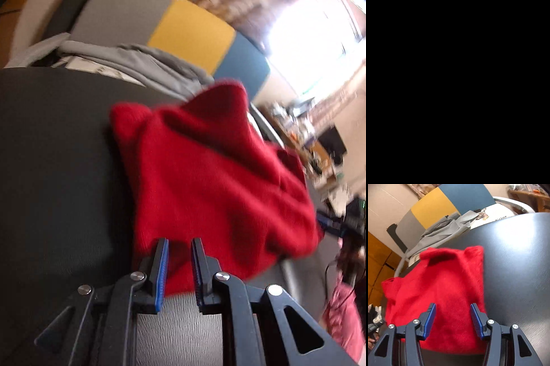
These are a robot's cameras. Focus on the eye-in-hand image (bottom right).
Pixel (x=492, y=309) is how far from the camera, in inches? 5.0
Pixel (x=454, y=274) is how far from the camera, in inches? 7.0
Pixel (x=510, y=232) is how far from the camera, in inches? 7.7
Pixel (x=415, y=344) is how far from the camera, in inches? 1.6
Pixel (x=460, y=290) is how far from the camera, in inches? 5.9
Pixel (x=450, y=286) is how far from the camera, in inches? 6.3
